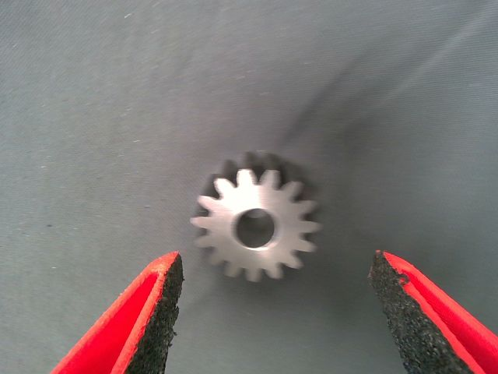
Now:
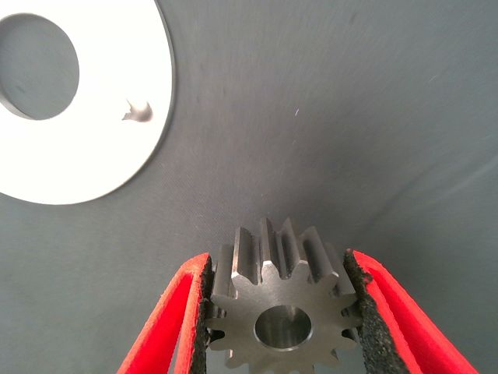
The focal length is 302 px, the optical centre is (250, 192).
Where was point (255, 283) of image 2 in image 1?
moved
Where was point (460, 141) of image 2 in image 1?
[391, 19]
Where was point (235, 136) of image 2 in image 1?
[70, 29]
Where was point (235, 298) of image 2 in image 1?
moved
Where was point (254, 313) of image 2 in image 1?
moved
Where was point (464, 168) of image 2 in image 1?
[399, 62]
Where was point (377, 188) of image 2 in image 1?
[279, 96]
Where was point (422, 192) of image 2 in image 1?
[343, 99]
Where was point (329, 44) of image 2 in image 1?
out of view
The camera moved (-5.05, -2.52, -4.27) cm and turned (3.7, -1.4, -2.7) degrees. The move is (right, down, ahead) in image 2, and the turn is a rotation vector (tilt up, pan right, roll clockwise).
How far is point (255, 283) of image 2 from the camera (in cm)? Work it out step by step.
Match in image 1: it moved, so can't triangulate
Estimated depth ≈ 7.5 cm
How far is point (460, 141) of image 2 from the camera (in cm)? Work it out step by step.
Match in image 1: (391, 19)
Lens distortion: small
Without the rotation = (391, 19) rotated by (-3.7, 1.4, 2.7) degrees = (403, 49)
Disparity in y = 49 − 141 = -92 px
Pixels from centre = 49 − 192 = -143 px
Depth = (focal length × move down − pixels from centre × move ahead) / disparity = (302 × (-2.52) − (-143) × (-4.27)) / (-92) = (-761.04 − 610.61) / (-92) = -1371.65 / (-92) = 14.9 cm
